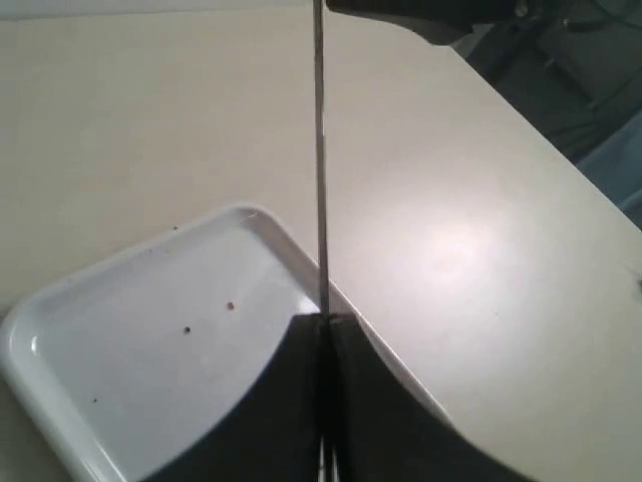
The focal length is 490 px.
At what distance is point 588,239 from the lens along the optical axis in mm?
646

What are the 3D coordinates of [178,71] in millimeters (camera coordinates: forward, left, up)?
(422, 120, 125)

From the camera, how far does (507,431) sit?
37.0cm

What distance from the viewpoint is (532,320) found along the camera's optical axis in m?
0.474

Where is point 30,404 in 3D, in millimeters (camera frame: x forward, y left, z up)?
(221, 128, -82)

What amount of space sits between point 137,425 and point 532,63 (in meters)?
3.301

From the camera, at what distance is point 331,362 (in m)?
0.097

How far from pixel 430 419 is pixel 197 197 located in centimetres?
29.8

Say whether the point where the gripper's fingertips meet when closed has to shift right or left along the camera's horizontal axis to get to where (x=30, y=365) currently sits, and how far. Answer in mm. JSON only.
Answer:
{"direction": "left", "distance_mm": 136}

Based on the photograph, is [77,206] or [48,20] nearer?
[77,206]

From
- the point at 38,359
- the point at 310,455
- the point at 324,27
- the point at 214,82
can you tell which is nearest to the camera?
the point at 310,455

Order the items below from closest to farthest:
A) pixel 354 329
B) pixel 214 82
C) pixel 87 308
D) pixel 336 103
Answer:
pixel 354 329
pixel 87 308
pixel 214 82
pixel 336 103

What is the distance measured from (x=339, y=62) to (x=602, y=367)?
42.7cm

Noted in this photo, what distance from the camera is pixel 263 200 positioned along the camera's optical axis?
1.256ft

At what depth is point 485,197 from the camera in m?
0.573

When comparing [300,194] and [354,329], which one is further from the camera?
[300,194]

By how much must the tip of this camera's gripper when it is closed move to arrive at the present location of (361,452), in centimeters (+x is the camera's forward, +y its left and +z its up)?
(-5.5, -0.4, 0.2)

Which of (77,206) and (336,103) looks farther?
(336,103)

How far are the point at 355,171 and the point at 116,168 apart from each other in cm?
22.0

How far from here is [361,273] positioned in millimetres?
390

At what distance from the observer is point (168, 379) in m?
0.263

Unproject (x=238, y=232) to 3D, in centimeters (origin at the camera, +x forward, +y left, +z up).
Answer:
(34.7, 5.7, -1.0)

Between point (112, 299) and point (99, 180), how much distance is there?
0.086 meters

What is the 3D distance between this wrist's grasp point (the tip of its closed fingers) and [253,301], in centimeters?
20.6

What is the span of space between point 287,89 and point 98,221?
0.834 feet

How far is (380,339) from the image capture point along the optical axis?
0.347 meters

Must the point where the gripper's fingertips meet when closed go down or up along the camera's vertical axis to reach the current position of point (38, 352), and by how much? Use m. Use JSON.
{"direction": "down", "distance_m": 0.032}
